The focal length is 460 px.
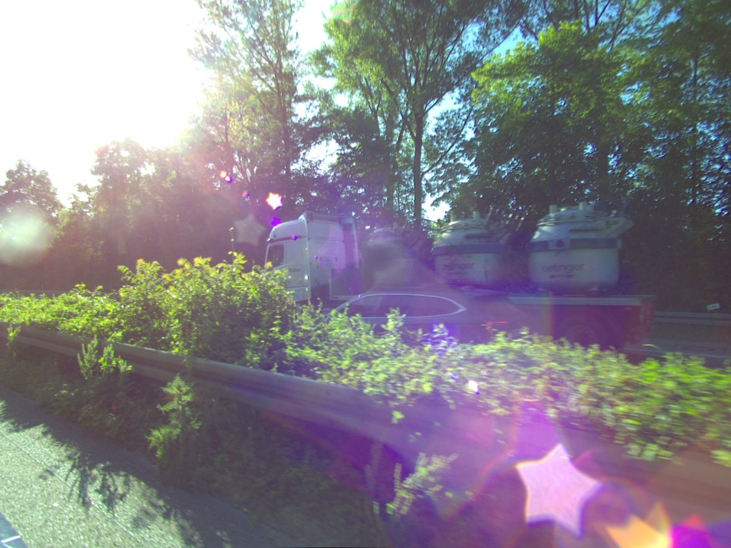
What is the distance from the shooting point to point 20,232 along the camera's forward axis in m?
56.0

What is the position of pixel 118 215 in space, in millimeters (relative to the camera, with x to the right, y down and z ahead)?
(-23176, -5307, 41280)

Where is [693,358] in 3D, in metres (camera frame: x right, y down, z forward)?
(1.95, 0.49, 2.87)

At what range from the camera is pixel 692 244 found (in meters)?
9.08

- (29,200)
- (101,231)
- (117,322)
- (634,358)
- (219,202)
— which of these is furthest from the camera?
(29,200)

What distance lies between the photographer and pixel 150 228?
116 feet

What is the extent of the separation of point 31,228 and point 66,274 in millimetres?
15543

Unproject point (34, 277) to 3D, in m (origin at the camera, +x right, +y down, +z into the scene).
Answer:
(-39.73, 0.44, 52.13)

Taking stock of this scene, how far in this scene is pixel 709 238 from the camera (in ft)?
29.9

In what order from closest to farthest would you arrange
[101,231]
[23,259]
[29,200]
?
[101,231]
[23,259]
[29,200]

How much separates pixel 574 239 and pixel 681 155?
13.1 metres

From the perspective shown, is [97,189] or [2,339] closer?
[2,339]

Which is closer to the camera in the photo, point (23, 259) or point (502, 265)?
point (502, 265)

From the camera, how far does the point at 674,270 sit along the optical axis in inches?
355

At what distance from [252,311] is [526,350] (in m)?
3.69

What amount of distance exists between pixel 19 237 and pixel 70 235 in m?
21.8

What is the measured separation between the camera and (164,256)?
35.1 m

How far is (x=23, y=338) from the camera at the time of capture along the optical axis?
7145 millimetres

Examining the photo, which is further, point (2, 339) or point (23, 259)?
point (23, 259)

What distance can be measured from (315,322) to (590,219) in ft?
28.3

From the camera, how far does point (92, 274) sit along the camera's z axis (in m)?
41.9

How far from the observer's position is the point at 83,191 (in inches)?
1759

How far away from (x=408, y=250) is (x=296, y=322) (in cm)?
765
